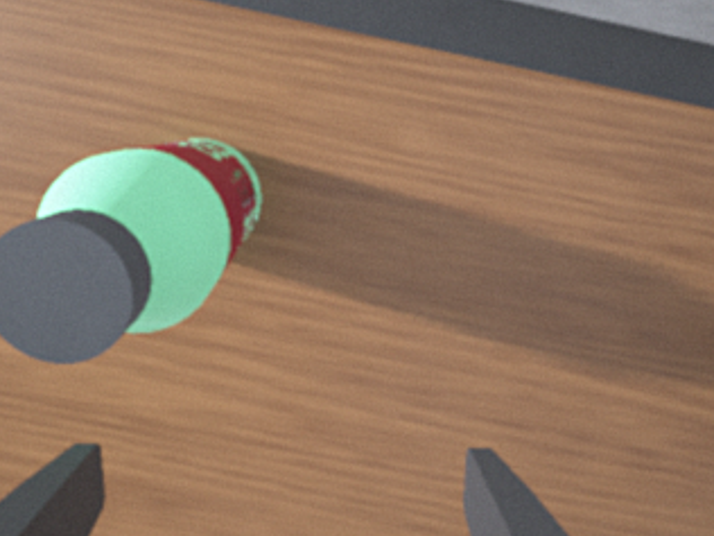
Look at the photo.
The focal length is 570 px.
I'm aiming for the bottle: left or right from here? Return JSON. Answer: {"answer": "left"}
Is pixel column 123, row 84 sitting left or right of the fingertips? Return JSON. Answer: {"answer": "left"}
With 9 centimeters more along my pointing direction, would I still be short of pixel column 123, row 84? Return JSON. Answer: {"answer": true}
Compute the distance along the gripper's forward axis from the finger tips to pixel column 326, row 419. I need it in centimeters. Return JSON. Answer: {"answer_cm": 13.9}
